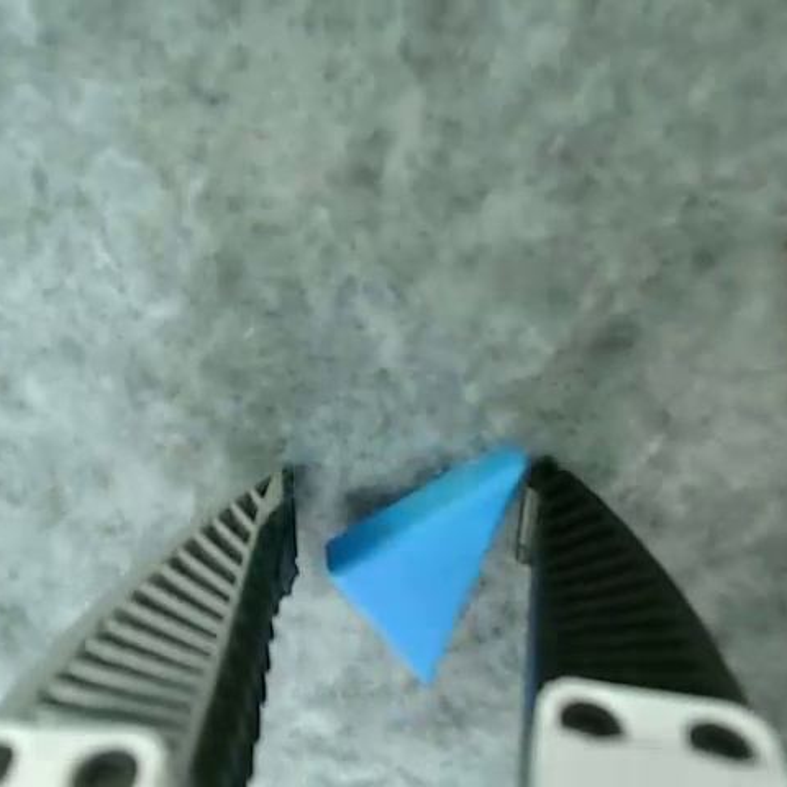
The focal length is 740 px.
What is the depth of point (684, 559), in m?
0.129
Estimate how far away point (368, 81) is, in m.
0.091
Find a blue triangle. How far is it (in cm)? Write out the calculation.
Pixel: (423, 550)
Opposite edges: (366, 517), (480, 569)
Apparent span = sqrt((480 - 366)^2 + (569 - 517)^2) = 125 px
Actual span: about 2.0 cm
Distance = focal length * actual span / apparent span = 740 * 2.0 / 125 = 11.8 cm
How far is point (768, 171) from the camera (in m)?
0.098
